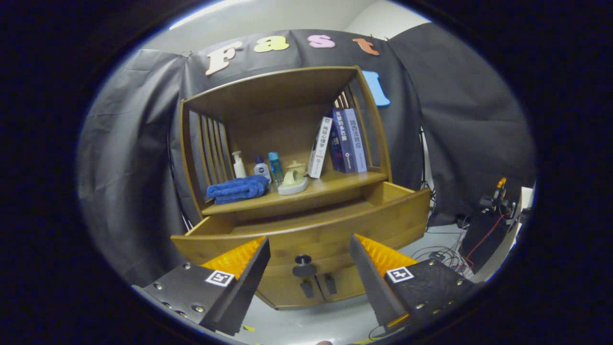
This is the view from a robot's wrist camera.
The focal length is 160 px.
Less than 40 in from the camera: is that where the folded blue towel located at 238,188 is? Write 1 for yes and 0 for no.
1
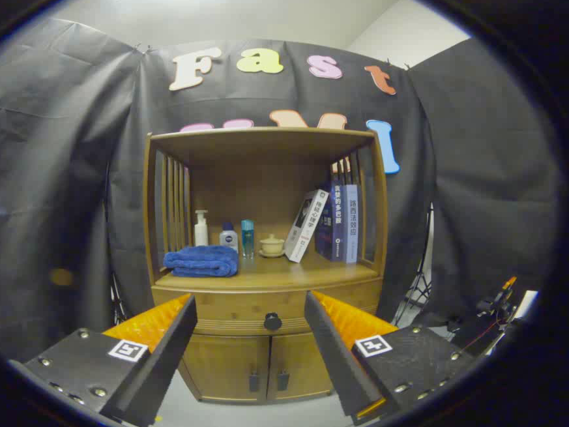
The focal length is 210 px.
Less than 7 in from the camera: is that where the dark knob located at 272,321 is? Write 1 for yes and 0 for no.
0
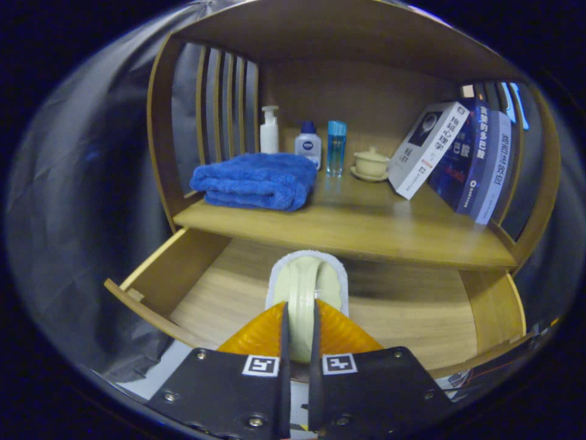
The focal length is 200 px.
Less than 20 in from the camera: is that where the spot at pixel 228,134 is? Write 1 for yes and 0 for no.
1
